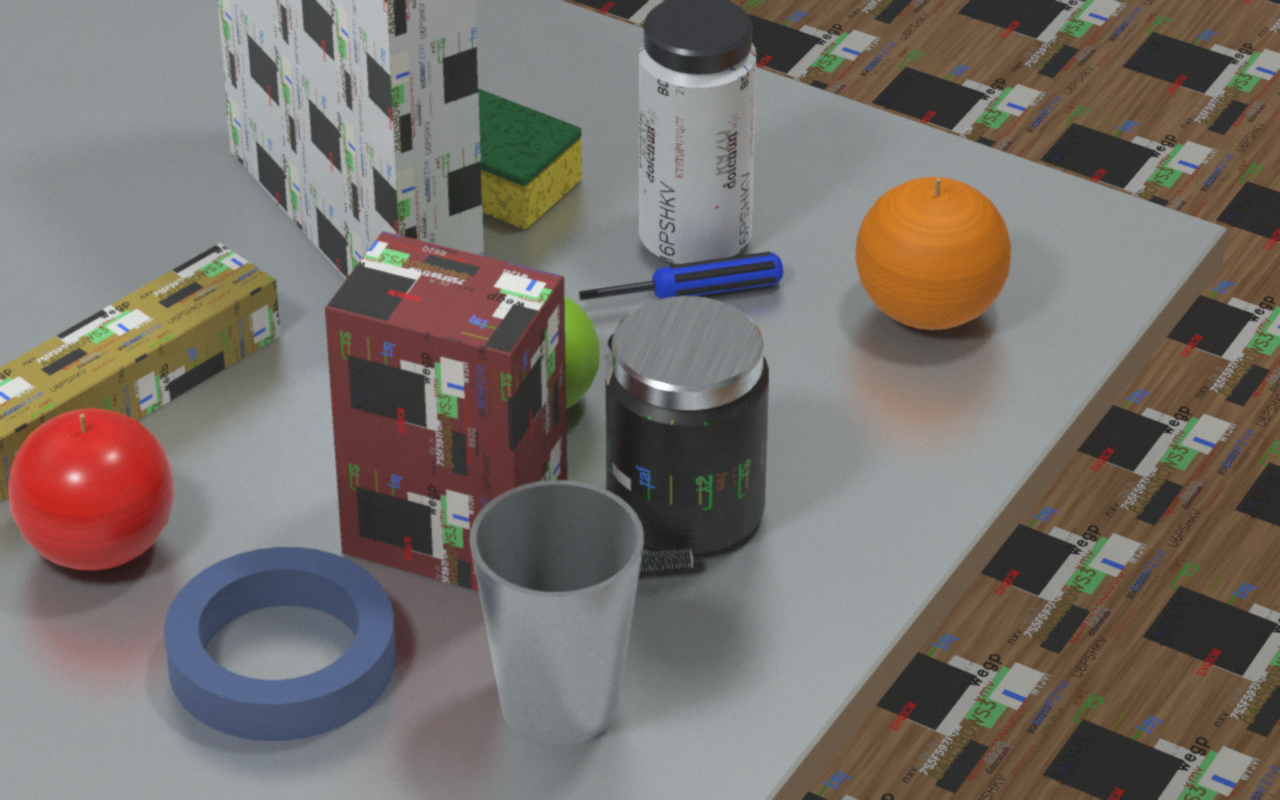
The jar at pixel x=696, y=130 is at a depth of 1.9 m.
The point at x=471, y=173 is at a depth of 1.9 m.
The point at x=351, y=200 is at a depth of 1.9 m.
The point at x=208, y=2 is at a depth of 2.2 m.
